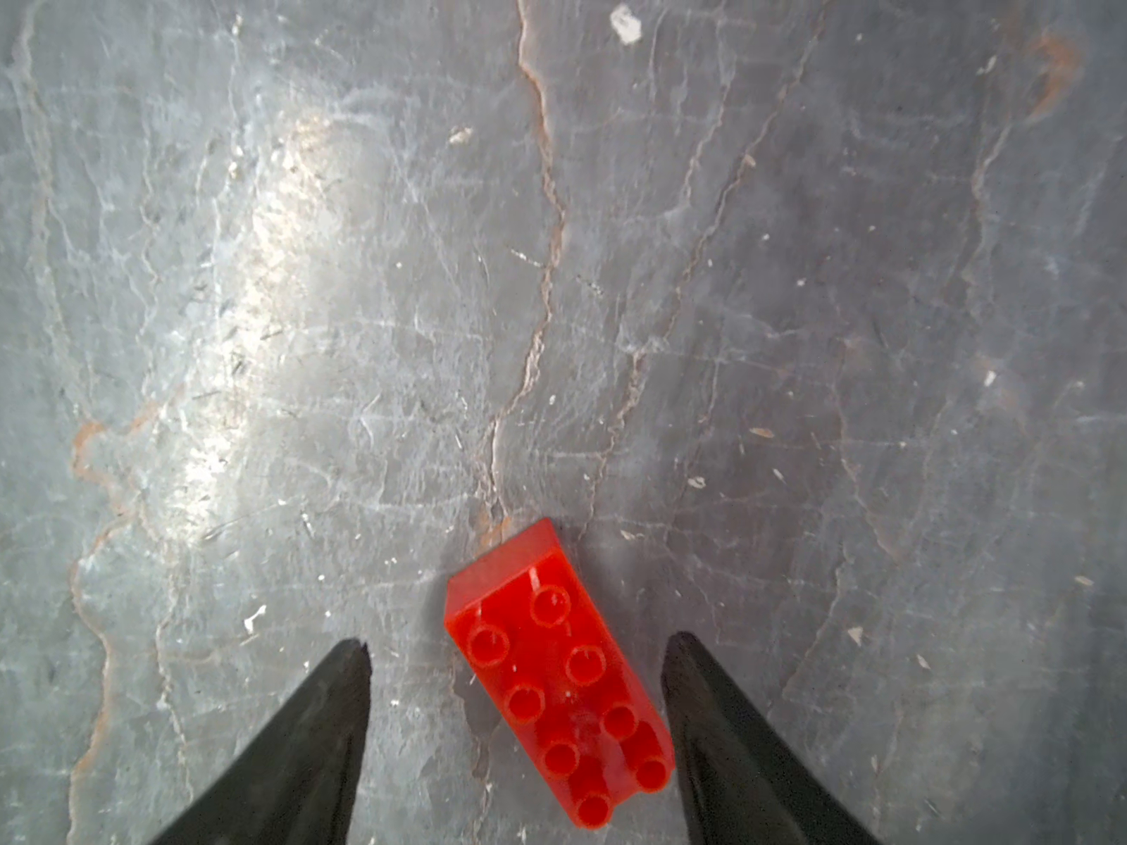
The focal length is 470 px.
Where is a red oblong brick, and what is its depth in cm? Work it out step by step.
Location: (560, 672)
Edges: (503, 716), (617, 645)
Apparent size = √((617 - 503)² + (716 - 645)²) = 134 px
Actual size ≈ 2.8 cm
Depth = focal length · actual size / apparent size = 470 · 2.8 / 134 = 9.8 cm
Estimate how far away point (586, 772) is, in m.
0.10
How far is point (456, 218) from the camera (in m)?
0.11
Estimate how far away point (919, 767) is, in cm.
14.6
